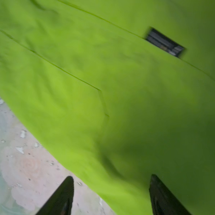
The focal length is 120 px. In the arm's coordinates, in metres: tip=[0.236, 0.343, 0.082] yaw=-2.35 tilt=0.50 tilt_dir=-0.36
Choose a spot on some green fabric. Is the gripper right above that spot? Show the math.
Green fabric: at (120, 74)
Going straight down, the gripper lands at: (116, 161)
Gap right in the image ≈ 0.006 m
Gap up in the image ≈ 0.086 m
Image right, in the arm's axes = (cos(yaw), sin(yaw)) = (cos(-2.35), sin(-2.35)) = (-0.703, -0.711)
Image up, in the arm's axes = (-sin(yaw), cos(yaw)) = (0.711, -0.703)
Move = gap right × image right + gap up × image up = 0.006 × (-0.703, -0.711) + 0.086 × (0.711, -0.703) = (0.057, -0.065) m
Target = tip + move = (0.236, 0.343) + (0.057, -0.065) = (0.293, 0.278) m
Length of the move = √(0.057² + (-0.065)²) = 0.086 m
Lined up (within 0.02 m)? 0.086 ≥ 0.02, so no
